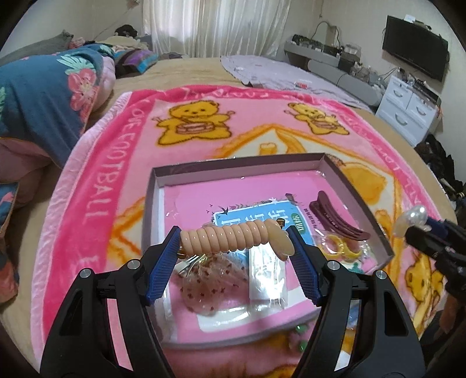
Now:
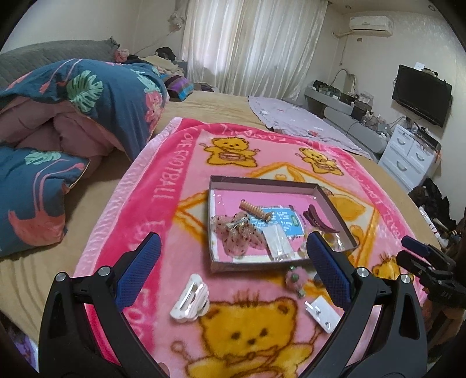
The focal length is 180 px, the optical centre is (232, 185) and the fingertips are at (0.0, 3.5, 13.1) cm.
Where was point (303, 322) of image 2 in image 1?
out of view
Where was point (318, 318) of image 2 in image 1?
out of view
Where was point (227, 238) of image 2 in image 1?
[183, 288]
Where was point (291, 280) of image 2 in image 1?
[298, 347]
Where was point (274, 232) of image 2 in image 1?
[263, 259]
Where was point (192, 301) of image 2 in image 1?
out of view
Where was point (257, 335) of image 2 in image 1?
out of view
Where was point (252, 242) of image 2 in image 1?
[228, 283]
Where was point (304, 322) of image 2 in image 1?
out of view
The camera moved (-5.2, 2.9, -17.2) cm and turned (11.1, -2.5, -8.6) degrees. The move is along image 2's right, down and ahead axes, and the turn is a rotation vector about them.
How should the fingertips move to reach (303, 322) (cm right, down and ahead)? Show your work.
In image 1: out of view, so can't triangulate
Depth ≈ 20.0 cm
Right of the camera ≈ 10.8 cm
Down from the camera ≈ 21.0 cm
Offset = (right, down, depth) − fingertips = (10.8, 21.0, 20.0) − (0.0, 3.5, 13.1) = (10.8, 17.5, 6.9) cm
Between the fingers? no
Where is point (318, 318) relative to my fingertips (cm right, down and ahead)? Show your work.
In image 1: out of view, so can't triangulate
Depth ≈ 19.6 cm
Right of the camera ≈ 13.3 cm
Down from the camera ≈ 20.6 cm
Offset = (right, down, depth) − fingertips = (13.3, 20.6, 19.6) − (0.0, 3.5, 13.1) = (13.3, 17.1, 6.5) cm
Between the fingers? no
